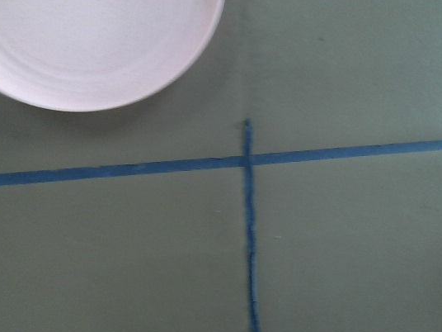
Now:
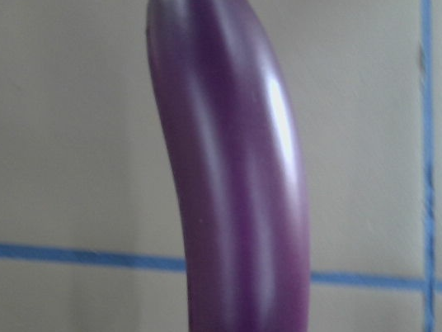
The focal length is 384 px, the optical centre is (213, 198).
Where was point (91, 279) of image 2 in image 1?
[386, 166]
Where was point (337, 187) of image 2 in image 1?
out of view
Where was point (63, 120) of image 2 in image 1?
[350, 57]
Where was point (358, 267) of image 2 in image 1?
out of view
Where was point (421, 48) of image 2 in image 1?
out of view
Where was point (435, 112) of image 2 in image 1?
out of view
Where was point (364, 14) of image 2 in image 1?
out of view
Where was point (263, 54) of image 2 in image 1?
out of view
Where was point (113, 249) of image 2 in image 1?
[396, 144]
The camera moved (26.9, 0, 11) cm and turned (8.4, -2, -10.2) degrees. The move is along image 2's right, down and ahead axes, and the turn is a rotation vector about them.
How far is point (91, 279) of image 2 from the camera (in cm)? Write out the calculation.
Match in image 1: (386, 166)
Lens distortion: small
Without the rotation = (386, 166) rotated by (-8.4, 2, 10.2) degrees = (401, 255)
Parallax in x = 401 − 91 = 310 px
Pixels from centre = 401 − 213 = 188 px
Depth = (focal length × move right − pixels from centre × move ahead) ÷ parallax = (384 × 26.9 − 188 × 11) ÷ 310 = (10329.6 − 2068) ÷ 310 = 8261.6 ÷ 310 = 26.7 cm
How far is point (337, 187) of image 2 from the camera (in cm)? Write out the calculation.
Match in image 1: out of view, so can't triangulate
Estimated depth ≈ 30.5 cm
